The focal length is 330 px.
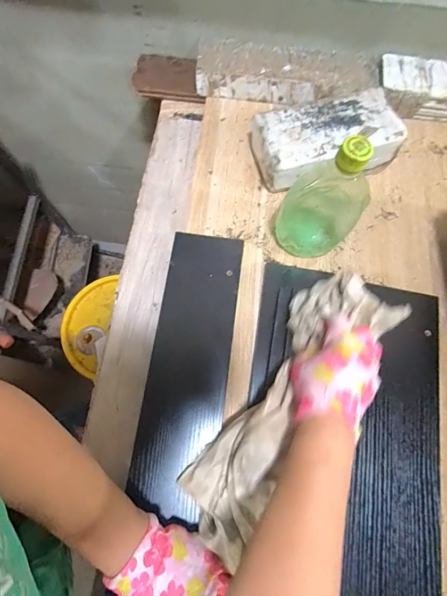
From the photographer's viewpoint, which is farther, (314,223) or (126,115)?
(126,115)

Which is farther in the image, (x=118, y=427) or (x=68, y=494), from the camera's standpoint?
(x=118, y=427)

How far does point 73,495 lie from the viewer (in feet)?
0.97

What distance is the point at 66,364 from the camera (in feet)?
3.83

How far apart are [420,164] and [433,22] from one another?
0.21m

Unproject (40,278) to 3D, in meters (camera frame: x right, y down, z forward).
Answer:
(-0.521, -0.055, 0.940)

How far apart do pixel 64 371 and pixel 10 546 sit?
3.420 feet

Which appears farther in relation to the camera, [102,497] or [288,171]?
[288,171]

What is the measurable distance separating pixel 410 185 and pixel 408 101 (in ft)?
0.44

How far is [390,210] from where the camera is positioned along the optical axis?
501 mm

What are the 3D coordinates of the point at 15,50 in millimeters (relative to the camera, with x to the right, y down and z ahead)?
(-375, -446, 596)

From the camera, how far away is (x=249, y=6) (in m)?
0.50

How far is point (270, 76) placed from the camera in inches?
19.96

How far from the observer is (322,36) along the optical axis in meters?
0.51

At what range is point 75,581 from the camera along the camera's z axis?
0.36 metres

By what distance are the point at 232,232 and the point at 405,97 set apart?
1.136 ft

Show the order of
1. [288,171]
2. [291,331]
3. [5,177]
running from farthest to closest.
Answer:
[5,177], [288,171], [291,331]

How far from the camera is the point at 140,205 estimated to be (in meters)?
0.51

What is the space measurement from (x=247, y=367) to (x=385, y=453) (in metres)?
0.18

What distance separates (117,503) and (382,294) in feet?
1.28

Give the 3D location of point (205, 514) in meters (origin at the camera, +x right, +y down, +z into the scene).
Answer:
(-0.019, 0.232, 0.354)

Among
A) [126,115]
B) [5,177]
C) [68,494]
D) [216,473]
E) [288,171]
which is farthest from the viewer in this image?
[5,177]

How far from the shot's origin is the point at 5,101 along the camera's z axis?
69.6 centimetres
